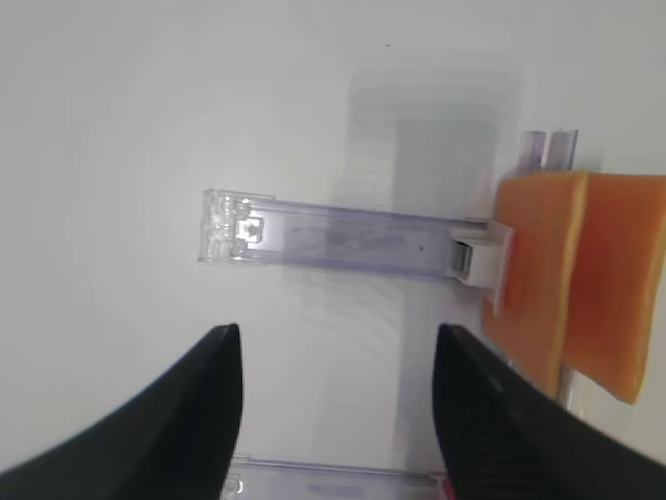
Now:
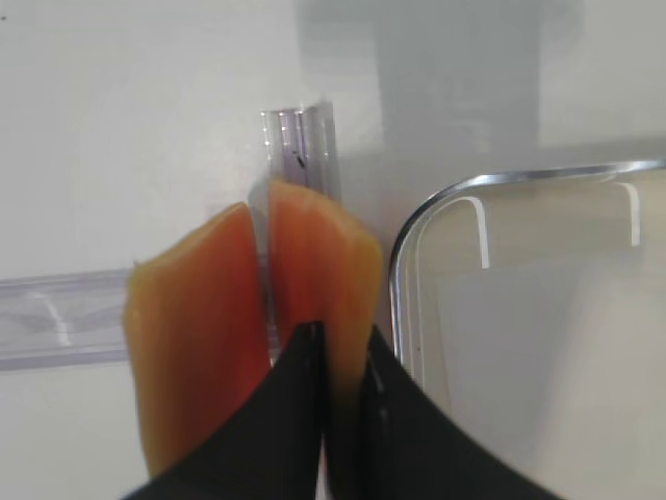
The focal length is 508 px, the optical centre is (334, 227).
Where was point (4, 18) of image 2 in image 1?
[383, 44]
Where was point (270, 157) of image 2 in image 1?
[517, 157]
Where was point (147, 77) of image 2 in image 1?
[457, 95]
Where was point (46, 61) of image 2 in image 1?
[400, 74]
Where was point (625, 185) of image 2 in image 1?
out of view
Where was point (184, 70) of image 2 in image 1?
[481, 95]
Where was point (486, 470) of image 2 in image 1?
on the gripper
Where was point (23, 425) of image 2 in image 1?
[297, 309]
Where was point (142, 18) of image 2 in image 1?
[465, 61]
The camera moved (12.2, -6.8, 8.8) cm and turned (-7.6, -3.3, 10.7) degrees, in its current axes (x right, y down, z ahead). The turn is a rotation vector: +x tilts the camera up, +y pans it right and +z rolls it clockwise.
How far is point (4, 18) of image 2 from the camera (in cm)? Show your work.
Match in image 1: (383, 44)
Lens distortion: small
Without the rotation = (383, 44) rotated by (7.6, 3.3, -10.7) degrees = (373, -47)
Disparity in x = 373 − 4 = 369 px
Pixels from centre = 373 − 334 = 39 px
Depth = (focal length × move right − pixels from centre × move ahead) ÷ disparity = (508 × 12.2 − 39 × 8.8) ÷ 369 = (6197.6 − 343.2) ÷ 369 = 5854.4 ÷ 369 = 15.9 cm
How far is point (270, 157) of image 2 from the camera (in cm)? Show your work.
Match in image 1: (517, 157)
Lens distortion: small
Without the rotation = (517, 157) rotated by (7.6, 3.3, -10.7) degrees = (534, 47)
Disparity in x = 534 − 270 = 264 px
Pixels from centre = 534 − 334 = 200 px
Depth = (focal length × move right − pixels from centre × move ahead) ÷ disparity = (508 × 12.2 − 200 × 8.8) ÷ 264 = (6197.6 − 1760) ÷ 264 = 4437.6 ÷ 264 = 16.8 cm
